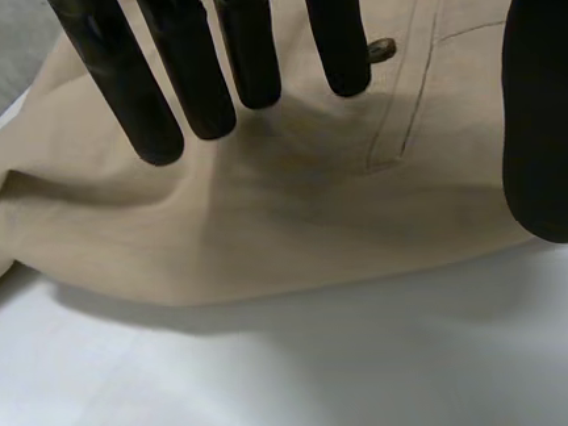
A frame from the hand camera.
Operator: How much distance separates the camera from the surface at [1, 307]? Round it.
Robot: 0.28 m
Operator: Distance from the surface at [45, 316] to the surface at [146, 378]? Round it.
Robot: 0.09 m
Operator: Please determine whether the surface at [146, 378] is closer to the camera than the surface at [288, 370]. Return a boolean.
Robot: false
